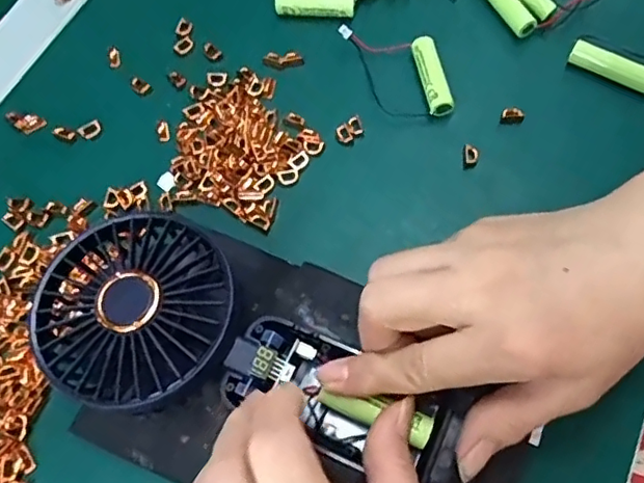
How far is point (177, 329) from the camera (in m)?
0.249
